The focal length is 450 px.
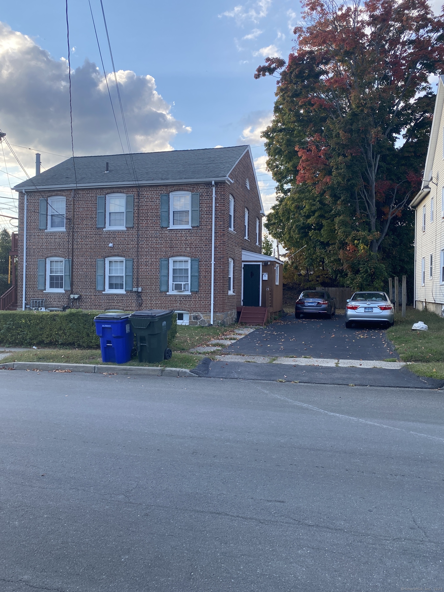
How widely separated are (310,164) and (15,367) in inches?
848

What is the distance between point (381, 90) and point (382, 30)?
359 cm

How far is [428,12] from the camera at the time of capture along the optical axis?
1009 inches

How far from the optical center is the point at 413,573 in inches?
112

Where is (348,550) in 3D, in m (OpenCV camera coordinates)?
(0.86, 1.74, 3.07)

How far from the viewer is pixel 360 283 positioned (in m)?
25.8

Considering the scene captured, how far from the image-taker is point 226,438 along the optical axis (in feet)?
17.8

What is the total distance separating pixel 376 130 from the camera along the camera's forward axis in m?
25.7

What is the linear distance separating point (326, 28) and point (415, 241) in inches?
550

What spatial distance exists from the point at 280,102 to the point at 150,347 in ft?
80.2

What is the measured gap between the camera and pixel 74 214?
20.6 m

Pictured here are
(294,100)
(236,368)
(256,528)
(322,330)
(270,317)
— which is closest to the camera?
(256,528)

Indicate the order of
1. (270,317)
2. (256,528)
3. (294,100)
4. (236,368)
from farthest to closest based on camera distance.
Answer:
(294,100) → (270,317) → (236,368) → (256,528)

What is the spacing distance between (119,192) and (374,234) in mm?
14965

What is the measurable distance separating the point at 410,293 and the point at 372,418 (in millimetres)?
32885

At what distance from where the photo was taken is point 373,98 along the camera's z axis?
25.4m

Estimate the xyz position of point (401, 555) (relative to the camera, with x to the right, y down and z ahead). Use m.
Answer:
(1.21, 1.75, 3.02)

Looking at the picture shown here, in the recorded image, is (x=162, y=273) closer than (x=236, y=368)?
No

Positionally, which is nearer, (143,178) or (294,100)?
(143,178)

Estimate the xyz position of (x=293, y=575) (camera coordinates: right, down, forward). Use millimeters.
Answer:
(447, 1748, 2803)

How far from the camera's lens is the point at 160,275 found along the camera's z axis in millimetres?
19500

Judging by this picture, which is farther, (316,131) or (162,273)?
(316,131)

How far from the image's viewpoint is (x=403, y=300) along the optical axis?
21.1 meters
